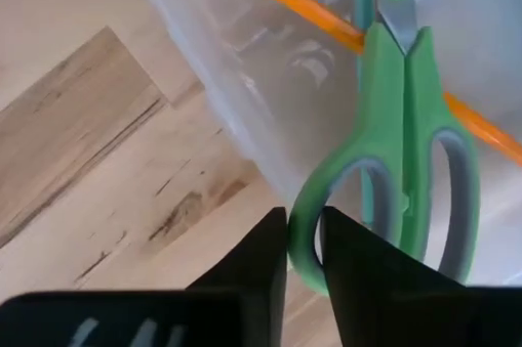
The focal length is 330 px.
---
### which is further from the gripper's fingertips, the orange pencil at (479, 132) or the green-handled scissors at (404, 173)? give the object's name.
orange pencil

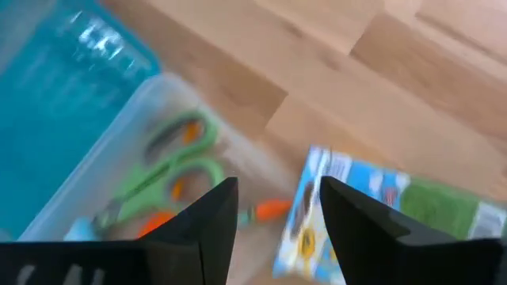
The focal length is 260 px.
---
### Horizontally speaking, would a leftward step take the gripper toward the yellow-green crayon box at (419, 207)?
Nope

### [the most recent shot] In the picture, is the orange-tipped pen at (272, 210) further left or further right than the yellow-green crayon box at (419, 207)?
left

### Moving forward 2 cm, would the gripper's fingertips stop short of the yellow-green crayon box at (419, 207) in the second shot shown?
Yep

